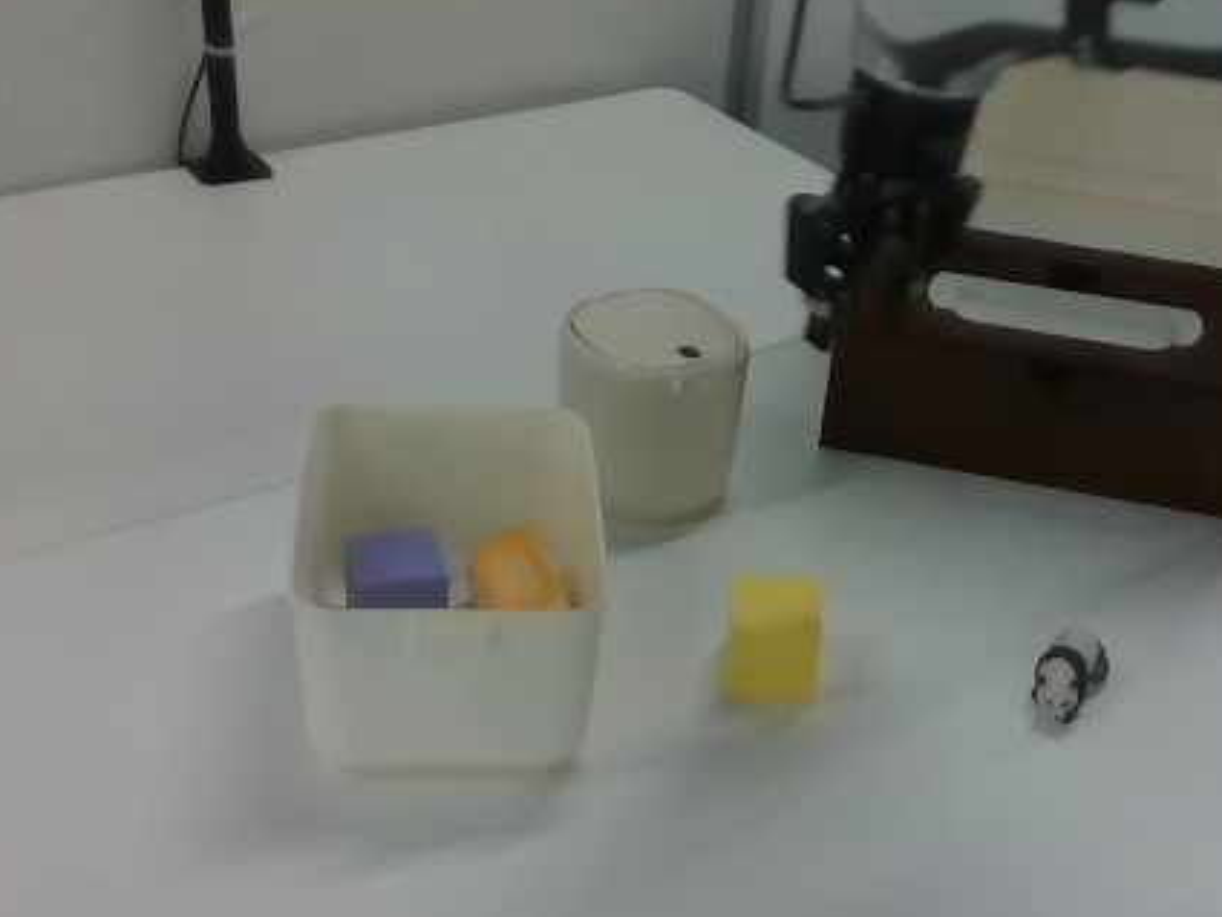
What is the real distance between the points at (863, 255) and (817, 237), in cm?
3.9
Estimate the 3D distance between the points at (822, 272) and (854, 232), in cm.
3.1
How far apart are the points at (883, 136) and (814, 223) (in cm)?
6.1
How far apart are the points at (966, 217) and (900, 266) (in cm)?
5.0
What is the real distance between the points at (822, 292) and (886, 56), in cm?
15.1
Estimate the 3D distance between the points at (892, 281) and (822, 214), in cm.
11.5
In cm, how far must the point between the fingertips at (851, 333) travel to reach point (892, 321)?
2.8
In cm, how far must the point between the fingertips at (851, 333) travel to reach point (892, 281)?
4.1
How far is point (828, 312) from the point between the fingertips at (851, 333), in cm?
4.2
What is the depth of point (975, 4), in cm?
78.4
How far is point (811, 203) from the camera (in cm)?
100.2
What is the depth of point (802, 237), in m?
1.02
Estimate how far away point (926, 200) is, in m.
1.03
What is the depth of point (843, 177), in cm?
101.1
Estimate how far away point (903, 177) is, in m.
0.99
